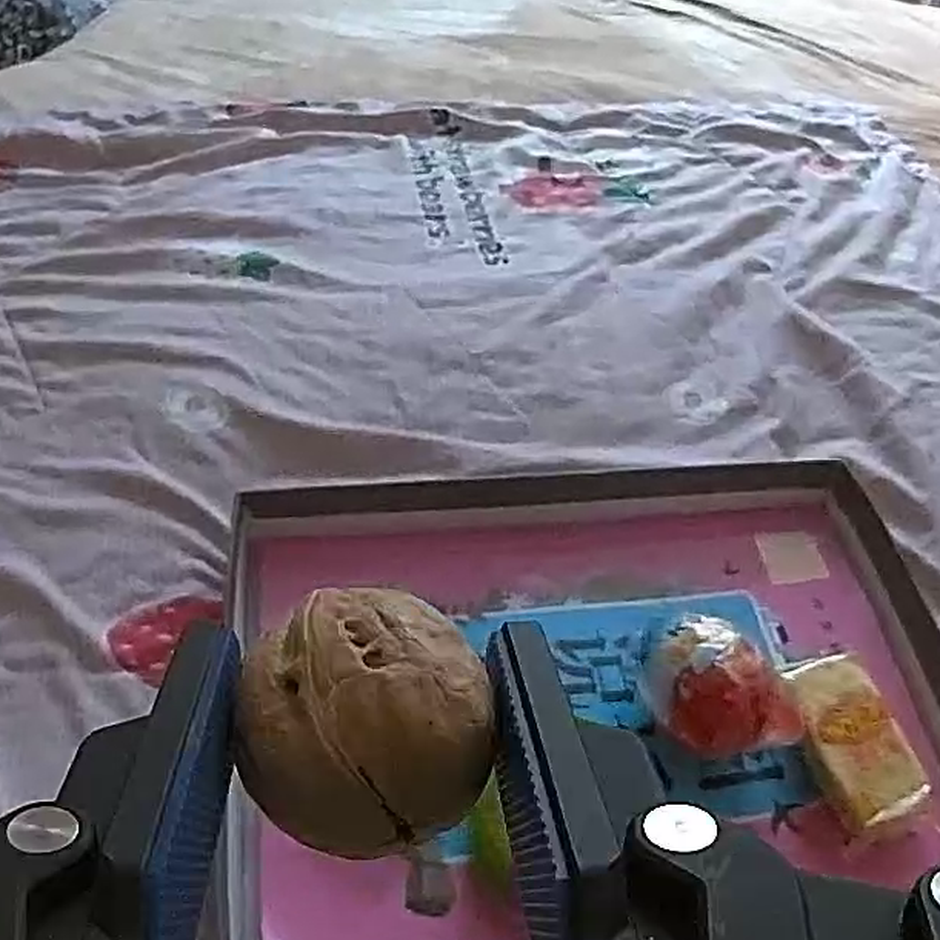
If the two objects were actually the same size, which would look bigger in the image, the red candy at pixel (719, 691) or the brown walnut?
The brown walnut.
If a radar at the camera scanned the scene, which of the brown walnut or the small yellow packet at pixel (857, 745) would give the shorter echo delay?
The brown walnut.
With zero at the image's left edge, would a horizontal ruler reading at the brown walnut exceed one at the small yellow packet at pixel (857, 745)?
No.
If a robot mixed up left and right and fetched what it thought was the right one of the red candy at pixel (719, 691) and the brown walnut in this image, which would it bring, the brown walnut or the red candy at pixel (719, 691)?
The brown walnut.
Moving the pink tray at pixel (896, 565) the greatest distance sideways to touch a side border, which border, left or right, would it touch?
Left.
